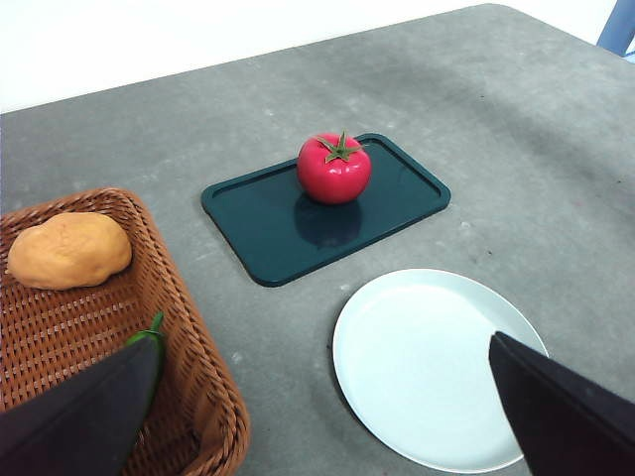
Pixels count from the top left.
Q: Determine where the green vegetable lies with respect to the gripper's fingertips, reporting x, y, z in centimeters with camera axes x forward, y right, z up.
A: (23.7, -13.4, -3.7)
